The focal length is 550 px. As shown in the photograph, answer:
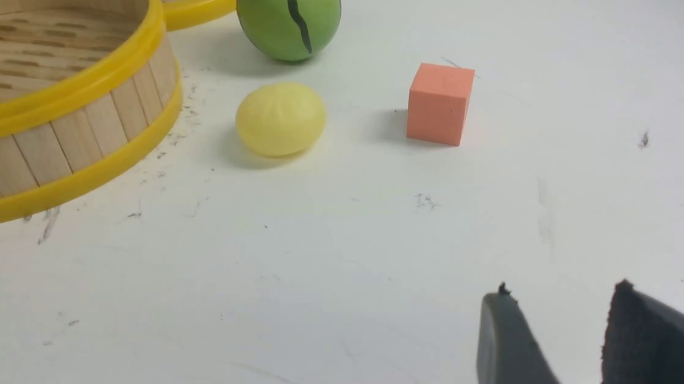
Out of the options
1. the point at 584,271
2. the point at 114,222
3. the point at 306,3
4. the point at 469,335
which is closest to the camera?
the point at 469,335

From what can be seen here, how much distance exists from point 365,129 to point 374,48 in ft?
0.353

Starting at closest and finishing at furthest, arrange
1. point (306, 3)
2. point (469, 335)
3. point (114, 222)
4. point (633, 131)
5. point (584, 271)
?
point (469, 335) → point (584, 271) → point (114, 222) → point (633, 131) → point (306, 3)

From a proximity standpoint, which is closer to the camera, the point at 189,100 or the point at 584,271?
the point at 584,271

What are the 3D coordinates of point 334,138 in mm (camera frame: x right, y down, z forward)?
(-4, -34, 351)

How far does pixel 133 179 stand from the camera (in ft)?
1.075

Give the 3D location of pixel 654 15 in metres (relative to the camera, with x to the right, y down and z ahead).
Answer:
(0.259, -0.147, 0.461)

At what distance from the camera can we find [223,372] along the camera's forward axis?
0.232 meters

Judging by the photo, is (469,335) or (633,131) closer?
(469,335)

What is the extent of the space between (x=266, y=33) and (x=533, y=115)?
0.621 feet

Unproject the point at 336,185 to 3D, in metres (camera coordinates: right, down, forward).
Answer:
(-0.003, -0.004, 0.318)

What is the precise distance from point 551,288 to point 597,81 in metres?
0.196

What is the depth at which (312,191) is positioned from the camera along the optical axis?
31.5 centimetres

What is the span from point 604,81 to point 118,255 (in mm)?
333

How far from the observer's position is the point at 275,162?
1.100 ft

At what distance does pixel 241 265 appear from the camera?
27.6 cm

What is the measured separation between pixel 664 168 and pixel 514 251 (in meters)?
0.116

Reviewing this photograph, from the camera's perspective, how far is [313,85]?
39.9 cm

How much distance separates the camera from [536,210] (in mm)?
296

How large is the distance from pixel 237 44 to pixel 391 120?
16.1 centimetres

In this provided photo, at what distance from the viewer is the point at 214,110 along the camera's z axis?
1.247ft

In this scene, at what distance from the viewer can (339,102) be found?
0.381 meters

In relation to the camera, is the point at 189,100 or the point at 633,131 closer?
the point at 633,131
